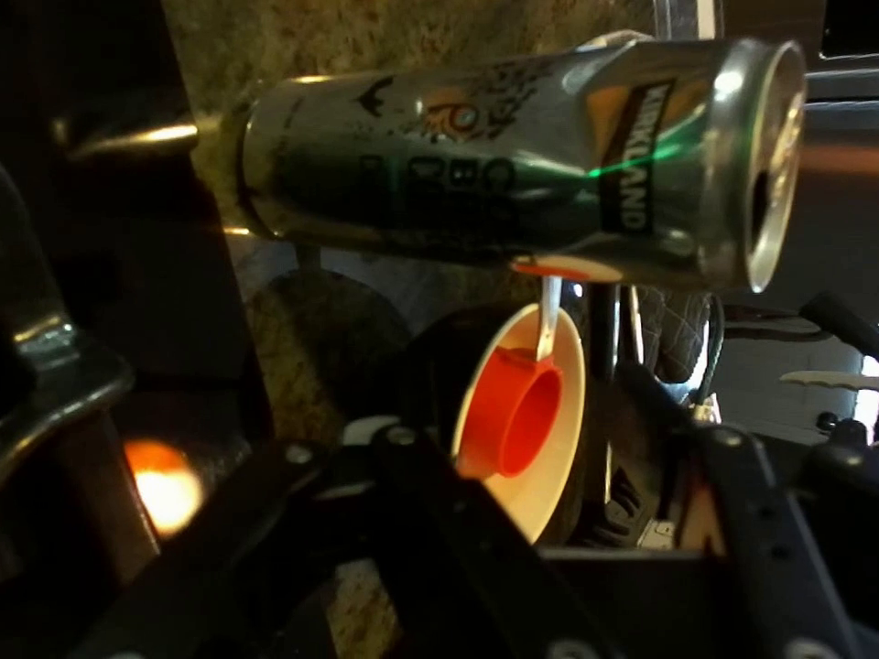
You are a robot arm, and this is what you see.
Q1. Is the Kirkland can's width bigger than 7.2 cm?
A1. no

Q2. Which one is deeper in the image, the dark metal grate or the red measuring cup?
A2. the red measuring cup

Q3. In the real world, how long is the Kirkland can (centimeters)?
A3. approx. 16.6 cm

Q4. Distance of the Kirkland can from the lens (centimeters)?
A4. approx. 16.6 cm

